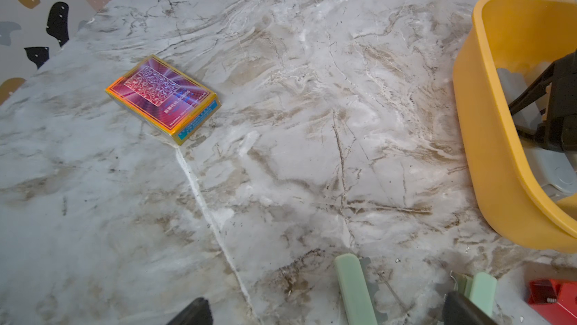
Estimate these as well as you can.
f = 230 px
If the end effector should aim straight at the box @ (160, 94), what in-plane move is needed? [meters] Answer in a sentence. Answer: Shift it 0.159 m left and 0.053 m up.
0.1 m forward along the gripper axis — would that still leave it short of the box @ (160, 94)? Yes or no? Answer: Yes.
